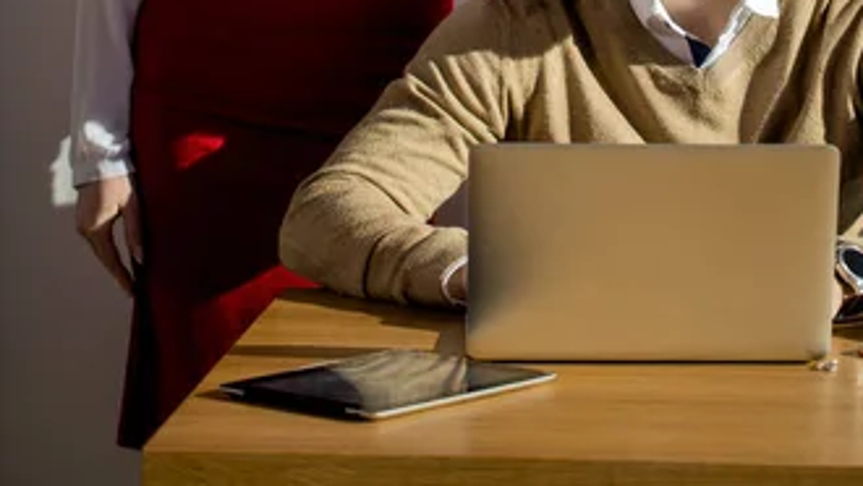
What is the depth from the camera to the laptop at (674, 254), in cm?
354.8
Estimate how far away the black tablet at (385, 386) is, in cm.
344.8
